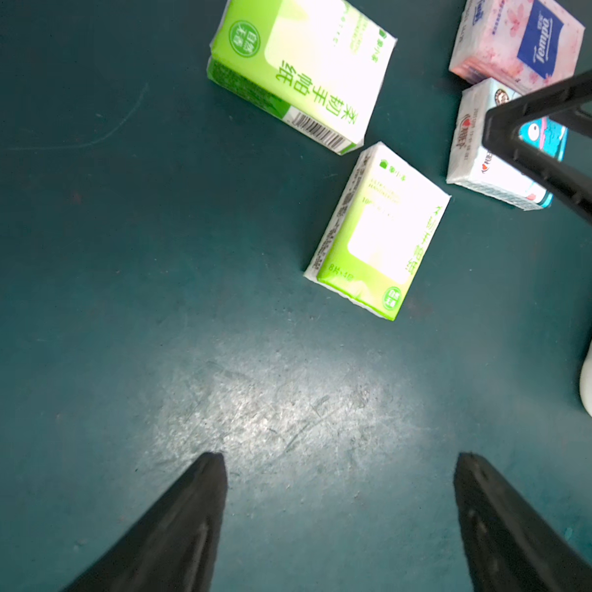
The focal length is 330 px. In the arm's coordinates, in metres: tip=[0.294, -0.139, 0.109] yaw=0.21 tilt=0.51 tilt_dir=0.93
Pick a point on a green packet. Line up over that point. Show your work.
Green packet: at (388, 214)
Going straight down, the gripper lands at: (274, 362)
Offset right in the image ≈ 0.054 m
Offset up in the image ≈ 0.074 m
Image right, in the arm's axes = (cos(yaw), sin(yaw)) = (cos(0.21), sin(0.21)) = (0.978, 0.208)
Image up, in the arm's axes = (-sin(yaw), cos(yaw)) = (-0.208, 0.978)
Move = offset right × image right + offset up × image up = 0.054 × (0.978, 0.208) + 0.074 × (-0.208, 0.978) = (0.037, 0.084) m
Target = tip + move = (0.294, -0.139) + (0.037, 0.084) = (0.331, -0.055) m
Length of the move = √(0.037² + 0.084²) = 0.092 m
Lined up before the move (within 0.02 m)? 0.092 ≥ 0.02, so no
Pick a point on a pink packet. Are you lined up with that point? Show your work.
Pink packet: at (519, 40)
Going straight down, the gripper lands at: (274, 362)
Offset right in the image ≈ 0.134 m
Offset up in the image ≈ 0.165 m
Image right, in the arm's axes = (cos(yaw), sin(yaw)) = (cos(0.21), sin(0.21)) = (0.978, 0.208)
Image up, in the arm's axes = (-sin(yaw), cos(yaw)) = (-0.208, 0.978)
Move = offset right × image right + offset up × image up = 0.134 × (0.978, 0.208) + 0.165 × (-0.208, 0.978) = (0.097, 0.189) m
Target = tip + move = (0.294, -0.139) + (0.097, 0.189) = (0.391, 0.050) m
Length of the move = √(0.097² + 0.189²) = 0.212 m
Lined up (within 0.02 m)? 0.212 ≥ 0.02, so no
